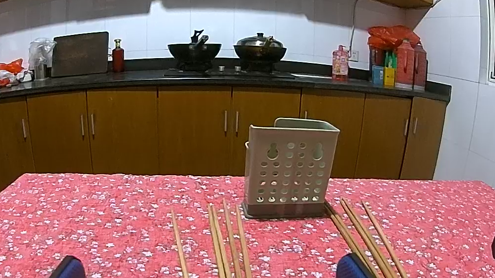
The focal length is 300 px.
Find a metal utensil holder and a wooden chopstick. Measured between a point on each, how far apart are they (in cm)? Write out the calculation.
Metal utensil holder: at (291, 154), depth ≈ 42.1 cm
Wooden chopstick: at (379, 230), depth ≈ 41.4 cm
Offset across the image ≈ 18.6 cm
Depth offset = 42.1 - 41.4 = 0.7 cm
Straight-line distance = sqrt(offset across the image^2 + depth offset^2) = sqrt(18.6^2 + 0.7^2) = 18.6 cm
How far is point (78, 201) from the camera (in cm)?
48.5
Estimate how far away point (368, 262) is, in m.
0.335
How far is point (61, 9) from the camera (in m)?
1.733
